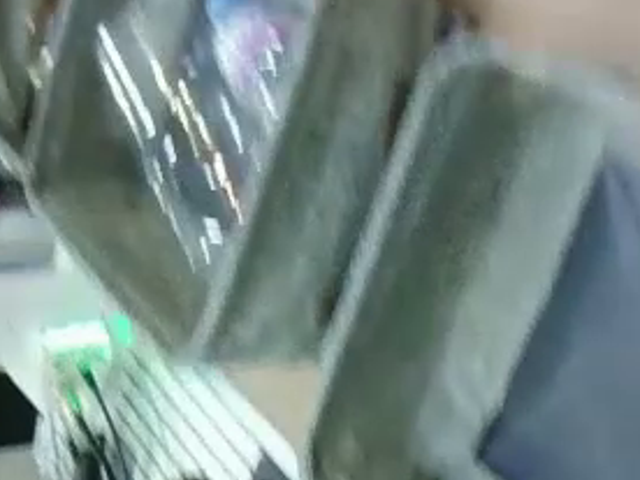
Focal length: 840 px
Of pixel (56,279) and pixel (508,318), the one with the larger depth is pixel (56,279).
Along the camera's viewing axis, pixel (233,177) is 55.3 cm out.
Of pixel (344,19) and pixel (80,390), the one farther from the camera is pixel (80,390).
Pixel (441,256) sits 37.0 cm from the camera.
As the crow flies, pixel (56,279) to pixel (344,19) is 74.4 cm.
